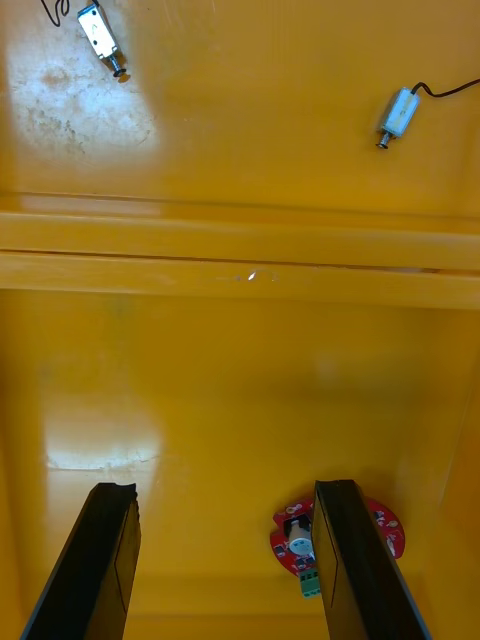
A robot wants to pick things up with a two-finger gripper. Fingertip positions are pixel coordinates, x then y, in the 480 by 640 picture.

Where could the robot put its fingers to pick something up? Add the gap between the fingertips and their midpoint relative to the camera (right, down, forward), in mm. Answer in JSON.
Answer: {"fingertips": [[364, 106], [419, 135]], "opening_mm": 34, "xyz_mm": [84, -98, 202]}

